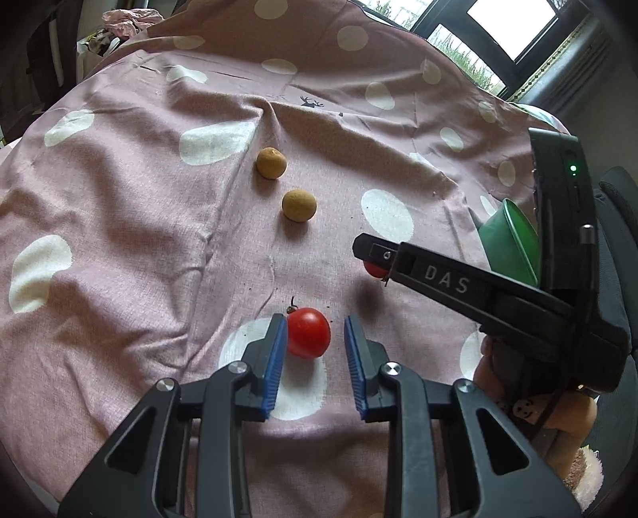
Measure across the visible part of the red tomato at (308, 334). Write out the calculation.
Real span: about 2.7 cm
Edges: (308, 307), (308, 359)
Span in the image = 359 - 307 = 52 px
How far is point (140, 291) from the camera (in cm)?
9.9
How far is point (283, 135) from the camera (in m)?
0.223
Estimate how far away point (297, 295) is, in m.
0.161
